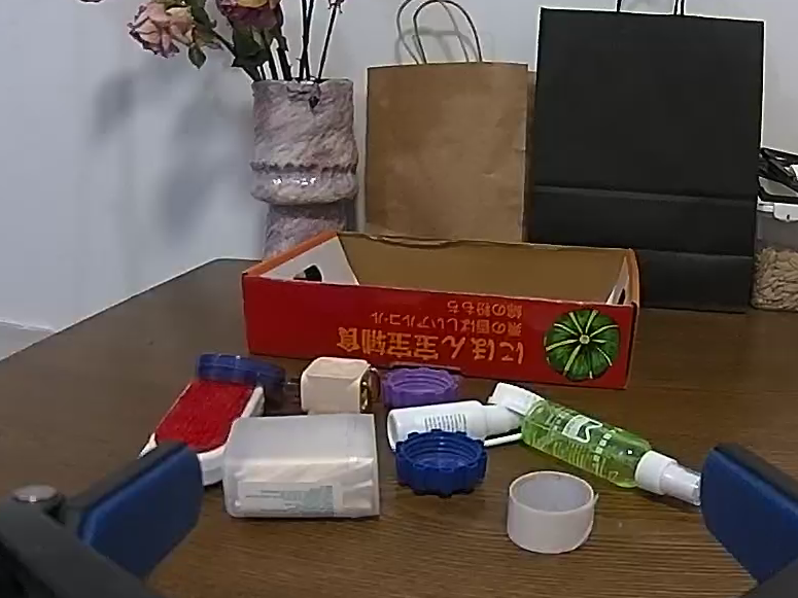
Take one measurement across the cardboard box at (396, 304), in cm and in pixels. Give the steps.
True span ≈ 32.4 cm
Endpoints: (243, 294), (634, 320)
Apparent span = √((634 - 243)² + (320 - 294)²) = 392 px
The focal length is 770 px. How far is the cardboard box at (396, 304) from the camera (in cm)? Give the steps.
Depth = focal length × true span / apparent span = 770 × 32.4 / 392 = 63.6 cm
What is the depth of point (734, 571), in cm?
35.0
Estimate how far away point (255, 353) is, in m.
0.650
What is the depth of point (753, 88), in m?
0.771
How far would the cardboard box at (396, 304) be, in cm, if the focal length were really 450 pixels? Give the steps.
Depth = focal length × true span / apparent span = 450 × 32.4 / 392 = 37.2 cm
